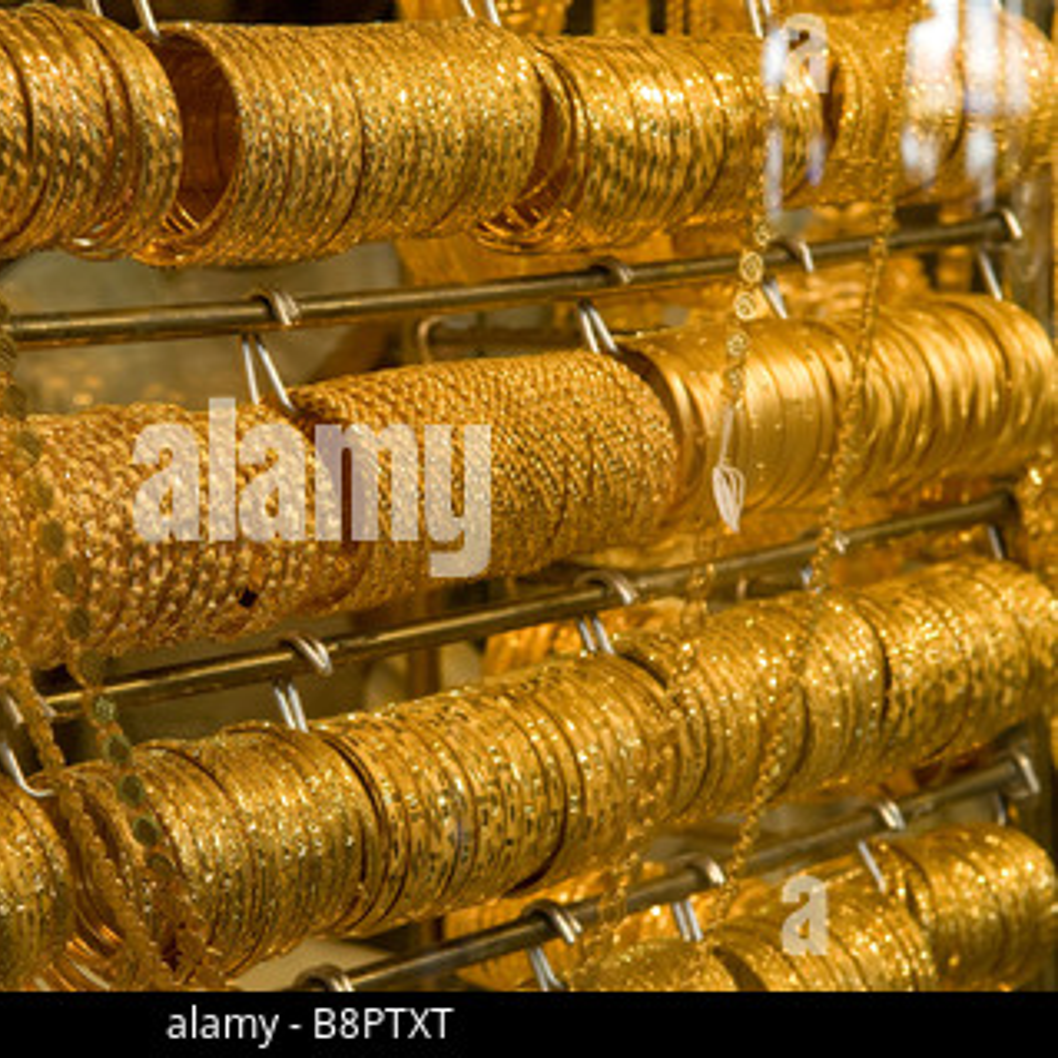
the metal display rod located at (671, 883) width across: 1 cm
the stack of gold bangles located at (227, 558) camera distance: 86 cm
